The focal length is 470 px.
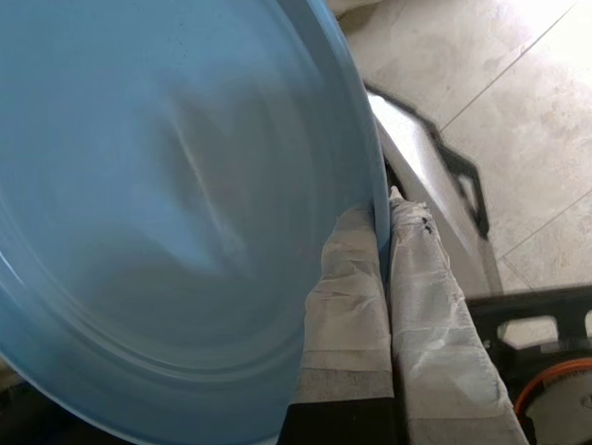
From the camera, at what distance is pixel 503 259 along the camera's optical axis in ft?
3.700

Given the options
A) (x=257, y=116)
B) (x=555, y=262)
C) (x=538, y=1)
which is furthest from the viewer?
(x=555, y=262)

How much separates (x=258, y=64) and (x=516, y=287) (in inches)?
45.88

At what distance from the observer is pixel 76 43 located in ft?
0.565

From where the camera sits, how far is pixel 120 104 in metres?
0.182

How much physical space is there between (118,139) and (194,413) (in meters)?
0.109

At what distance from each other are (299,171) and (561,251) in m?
1.122

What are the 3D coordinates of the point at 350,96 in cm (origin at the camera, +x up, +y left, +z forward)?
(3.3, -1.5, 12.6)

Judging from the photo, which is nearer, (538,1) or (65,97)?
(65,97)

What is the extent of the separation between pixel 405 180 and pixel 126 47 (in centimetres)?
74.6

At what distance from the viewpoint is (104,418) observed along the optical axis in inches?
7.31

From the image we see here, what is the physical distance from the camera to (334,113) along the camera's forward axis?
14.1 centimetres

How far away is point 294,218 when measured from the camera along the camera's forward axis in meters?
0.167

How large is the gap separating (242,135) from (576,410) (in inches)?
8.75

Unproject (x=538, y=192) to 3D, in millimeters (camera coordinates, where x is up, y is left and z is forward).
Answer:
(70, -563, 1043)

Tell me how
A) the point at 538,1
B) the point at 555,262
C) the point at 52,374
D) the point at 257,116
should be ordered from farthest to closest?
the point at 555,262, the point at 538,1, the point at 52,374, the point at 257,116

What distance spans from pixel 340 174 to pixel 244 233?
51 mm

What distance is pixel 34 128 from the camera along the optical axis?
188 mm

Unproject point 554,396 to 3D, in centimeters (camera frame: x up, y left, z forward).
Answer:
(-9.9, -14.7, 24.9)

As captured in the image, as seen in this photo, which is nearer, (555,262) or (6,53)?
(6,53)

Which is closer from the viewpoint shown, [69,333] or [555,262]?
[69,333]

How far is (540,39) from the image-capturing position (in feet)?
3.053

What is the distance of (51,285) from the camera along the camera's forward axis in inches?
7.90
